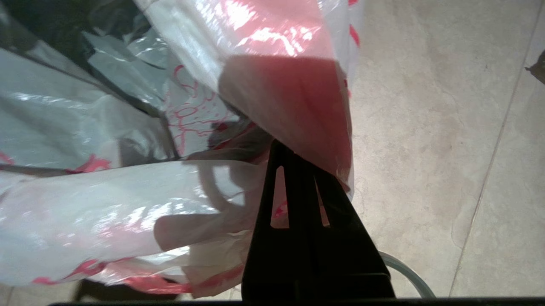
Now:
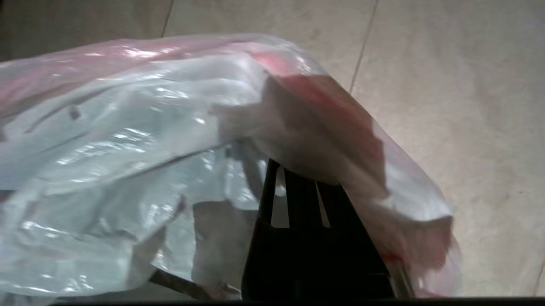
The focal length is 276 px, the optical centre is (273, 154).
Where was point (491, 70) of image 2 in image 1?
[441, 31]
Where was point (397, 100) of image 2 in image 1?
[357, 54]
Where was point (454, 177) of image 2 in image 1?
[406, 127]
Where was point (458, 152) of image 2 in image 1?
[410, 105]
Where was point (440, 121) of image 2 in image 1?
[395, 75]
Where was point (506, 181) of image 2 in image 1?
[450, 132]
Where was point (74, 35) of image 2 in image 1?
out of view
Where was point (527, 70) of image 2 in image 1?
[471, 33]
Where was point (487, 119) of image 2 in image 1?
[436, 75]
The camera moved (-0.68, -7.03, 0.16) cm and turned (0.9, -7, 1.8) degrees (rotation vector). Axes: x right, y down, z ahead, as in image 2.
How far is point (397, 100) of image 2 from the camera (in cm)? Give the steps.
Same point in image 1: (357, 54)
Lens distortion: small
Without the rotation = (357, 54) rotated by (-0.9, 7, -1.8) degrees = (392, 51)
Parallax in y = 51 - 100 = -49 px
Pixels from centre = 51 - 154 = -103 px
Depth = (focal length × move down - pixels from centre × move ahead) / parallax = (276 × (-7.03) - (-103) × 0.16) / (-49) = (-1940.28 - (-16.48)) / (-49) = -1923.8 / (-49) = 39.3 cm
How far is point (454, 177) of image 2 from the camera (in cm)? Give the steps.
Same point in image 1: (406, 127)
Lens distortion: small
Without the rotation = (406, 127) rotated by (-0.9, 7, -1.8) degrees = (449, 125)
Parallax in y = 125 - 177 = -52 px
Pixels from centre = 125 - 154 = -29 px
Depth = (focal length × move down - pixels from centre × move ahead) / parallax = (276 × (-7.03) - (-29) × 0.16) / (-52) = (-1940.28 - (-4.64)) / (-52) = -1935.64 / (-52) = 37.2 cm
